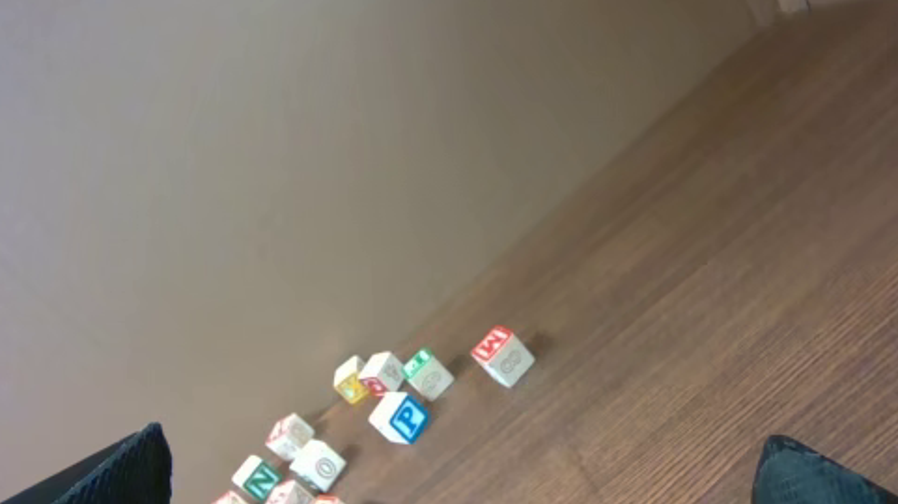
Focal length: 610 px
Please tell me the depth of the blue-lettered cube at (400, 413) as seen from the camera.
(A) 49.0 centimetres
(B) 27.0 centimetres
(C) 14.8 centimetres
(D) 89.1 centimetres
(A) 49.0 centimetres
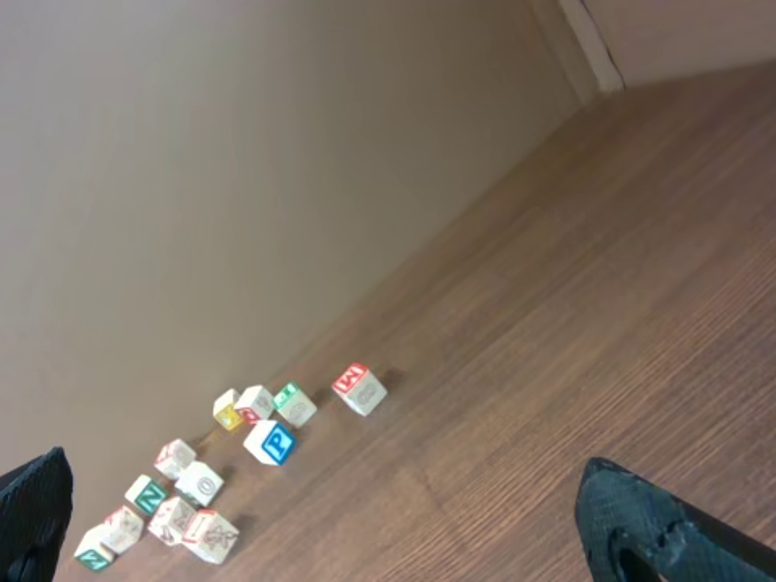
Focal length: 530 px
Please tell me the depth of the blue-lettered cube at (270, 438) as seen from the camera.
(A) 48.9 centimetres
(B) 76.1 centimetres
(A) 48.9 centimetres
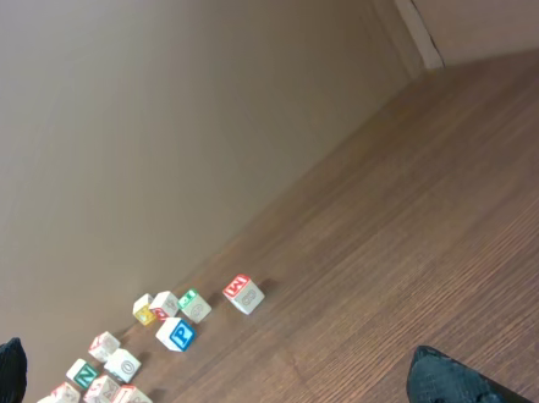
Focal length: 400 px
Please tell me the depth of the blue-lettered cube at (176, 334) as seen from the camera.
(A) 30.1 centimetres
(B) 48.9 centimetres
(B) 48.9 centimetres
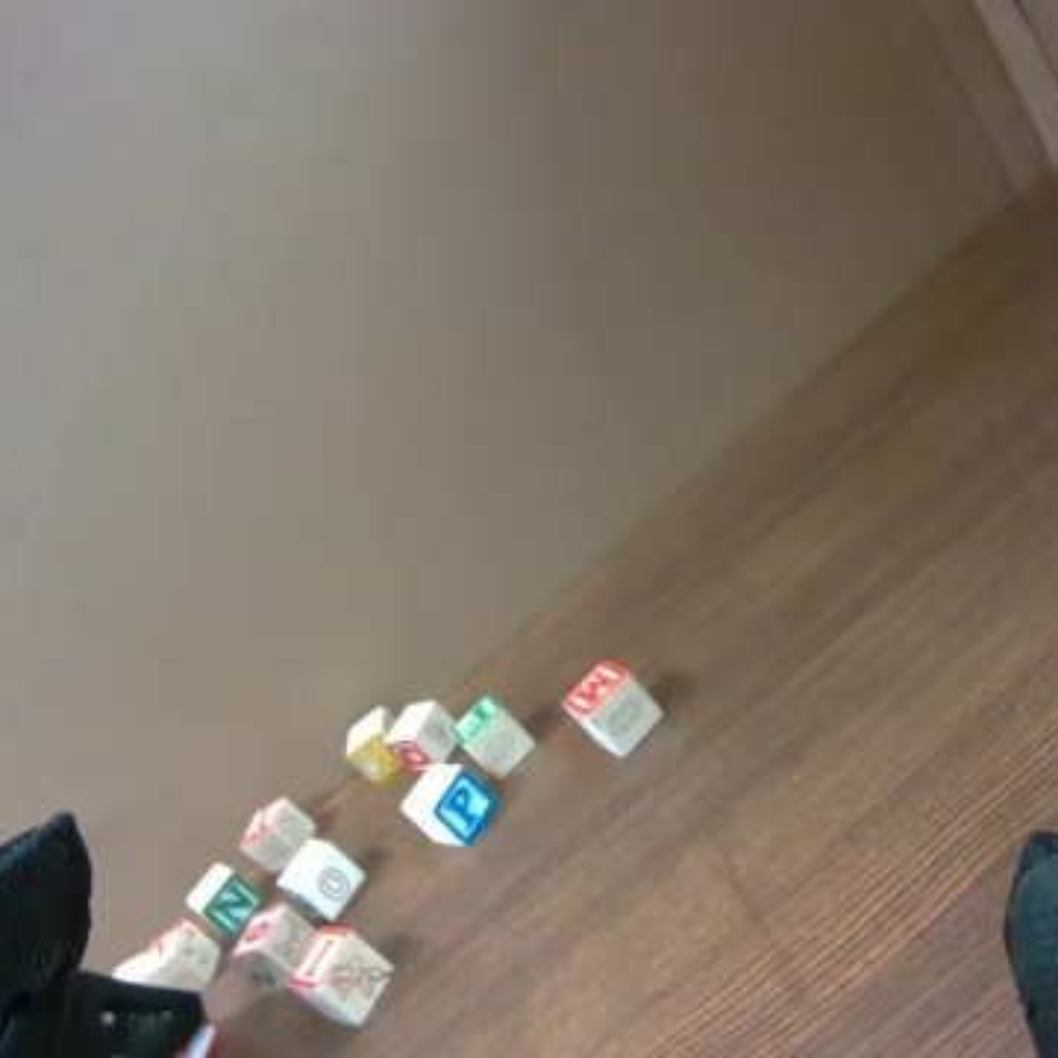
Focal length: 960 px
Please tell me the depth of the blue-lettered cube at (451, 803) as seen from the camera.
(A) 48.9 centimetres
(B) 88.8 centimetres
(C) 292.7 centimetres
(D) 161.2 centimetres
(A) 48.9 centimetres
